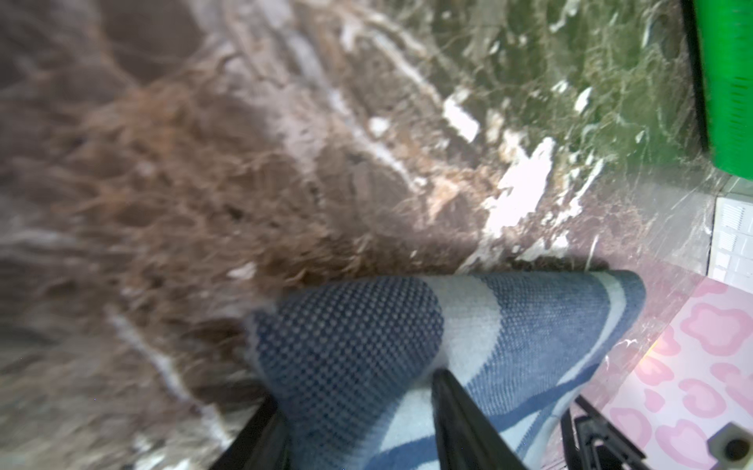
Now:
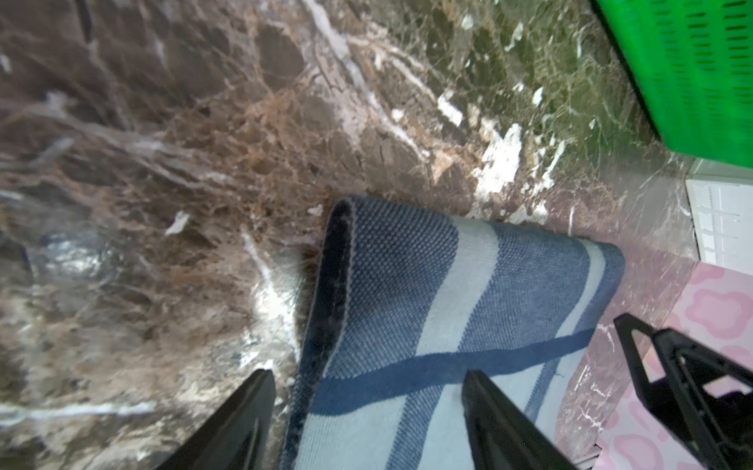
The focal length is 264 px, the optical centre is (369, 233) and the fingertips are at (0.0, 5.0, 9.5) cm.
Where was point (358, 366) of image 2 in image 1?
out of view
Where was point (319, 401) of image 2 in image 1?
out of view
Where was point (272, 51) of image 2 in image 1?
[129, 5]
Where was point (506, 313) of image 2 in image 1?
[503, 385]
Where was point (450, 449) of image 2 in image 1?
out of view
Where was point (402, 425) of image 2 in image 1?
out of view
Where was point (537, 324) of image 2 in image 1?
[538, 379]
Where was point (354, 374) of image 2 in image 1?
out of view
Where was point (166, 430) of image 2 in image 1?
out of view
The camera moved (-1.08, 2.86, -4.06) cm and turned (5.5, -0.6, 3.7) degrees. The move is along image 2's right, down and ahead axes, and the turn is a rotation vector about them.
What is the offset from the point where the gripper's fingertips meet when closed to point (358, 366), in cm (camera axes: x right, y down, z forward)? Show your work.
Match in image 1: out of view, so can't triangulate
Depth ≈ 12.0 cm
Right of the camera ≈ -0.5 cm
Down from the camera ≈ 5.7 cm
Offset = (right, down, depth) − fingertips = (-0.5, 5.7, 12.0) − (0.0, 5.0, 9.5) = (-0.5, 0.7, 2.5) cm
Would the fingertips close on that exact spot? no
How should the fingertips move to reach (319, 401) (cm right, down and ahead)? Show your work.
Match in image 1: out of view, so can't triangulate
Depth ≈ 11.8 cm
Right of the camera ≈ -2.2 cm
Down from the camera ≈ 7.0 cm
Offset = (right, down, depth) − fingertips = (-2.2, 7.0, 11.8) − (0.0, 5.0, 9.5) = (-2.2, 2.0, 2.3) cm
Would the fingertips close on that exact spot? no
